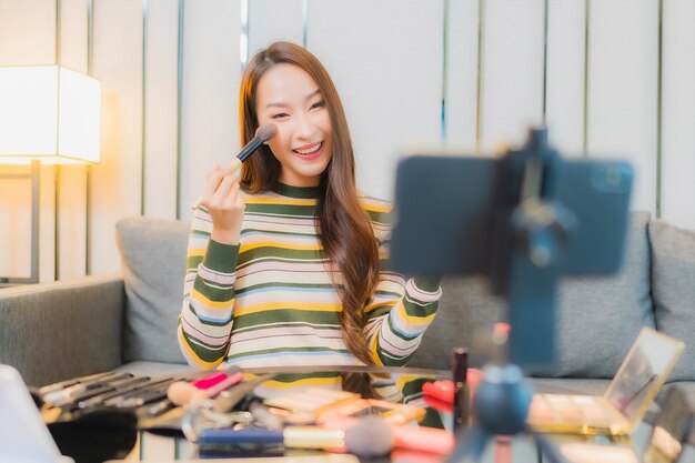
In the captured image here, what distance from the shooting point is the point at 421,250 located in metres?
0.38

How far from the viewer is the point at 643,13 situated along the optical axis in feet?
5.24

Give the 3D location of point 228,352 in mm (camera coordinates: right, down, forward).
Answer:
(-203, 206, 1030)

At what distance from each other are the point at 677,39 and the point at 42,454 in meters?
1.72

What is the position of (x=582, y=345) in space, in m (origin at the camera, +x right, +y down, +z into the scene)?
(0.53, 0.26, 1.38)

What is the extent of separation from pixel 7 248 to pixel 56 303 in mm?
737

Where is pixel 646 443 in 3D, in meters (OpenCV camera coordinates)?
(0.28, 0.20, 0.57)

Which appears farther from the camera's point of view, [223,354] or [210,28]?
[210,28]

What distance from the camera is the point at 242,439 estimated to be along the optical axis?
1.71 ft

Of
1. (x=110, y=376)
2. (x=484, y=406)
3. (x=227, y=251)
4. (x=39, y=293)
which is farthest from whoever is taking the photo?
(x=39, y=293)

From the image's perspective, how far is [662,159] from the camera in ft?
5.27

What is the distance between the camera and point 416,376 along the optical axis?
83 cm

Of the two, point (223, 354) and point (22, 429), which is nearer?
point (22, 429)

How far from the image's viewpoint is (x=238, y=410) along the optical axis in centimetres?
60

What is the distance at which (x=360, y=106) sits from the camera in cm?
169

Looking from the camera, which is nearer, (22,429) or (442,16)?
(22,429)

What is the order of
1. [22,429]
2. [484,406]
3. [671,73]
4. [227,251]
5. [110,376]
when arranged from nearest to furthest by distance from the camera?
[484,406] < [22,429] < [110,376] < [227,251] < [671,73]

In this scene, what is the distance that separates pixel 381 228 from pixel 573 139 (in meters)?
0.77

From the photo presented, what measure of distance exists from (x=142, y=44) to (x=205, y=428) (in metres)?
1.53

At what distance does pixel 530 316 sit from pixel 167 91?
1632 millimetres

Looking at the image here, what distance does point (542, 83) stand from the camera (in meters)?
1.64

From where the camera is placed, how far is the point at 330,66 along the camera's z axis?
1.71 m

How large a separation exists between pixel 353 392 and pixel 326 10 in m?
1.29
